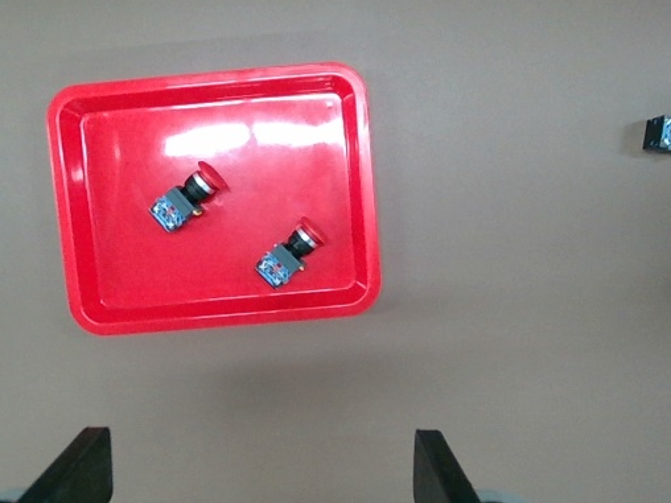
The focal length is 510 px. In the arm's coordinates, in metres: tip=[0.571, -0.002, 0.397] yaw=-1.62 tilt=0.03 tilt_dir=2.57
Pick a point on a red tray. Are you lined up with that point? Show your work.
Red tray: pixel (283, 131)
Where the gripper would land: (293, 264)
Gap right in the image ≈ -0.008 m
Gap up in the image ≈ 0.141 m
Image right, in the arm's axes = (cos(yaw), sin(yaw)) = (cos(-1.62), sin(-1.62)) = (-0.049, -0.999)
Image up, in the arm's axes = (-sin(yaw), cos(yaw)) = (0.999, -0.049)
Move = gap right · image right + gap up · image up = -0.008 · (-0.049, -0.999) + 0.141 · (0.999, -0.049) = (0.141, 0.001) m
New position = tip + move = (0.571, -0.002) + (0.141, 0.001) = (0.712, -0.001) m
Distance to move = √(0.141² + 0.001²) = 0.141 m
Lined up (within 0.02 m)? 0.141 ≥ 0.02, so no
